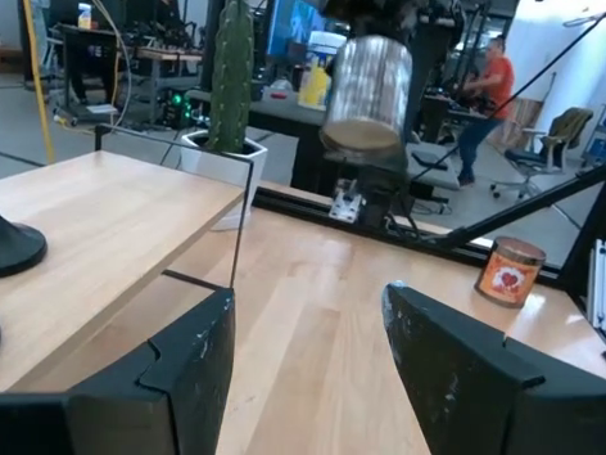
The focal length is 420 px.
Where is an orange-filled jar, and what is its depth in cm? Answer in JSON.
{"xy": [516, 260], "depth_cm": 62.6}
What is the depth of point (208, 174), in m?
0.664
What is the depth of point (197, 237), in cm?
36.8
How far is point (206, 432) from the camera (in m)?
0.078
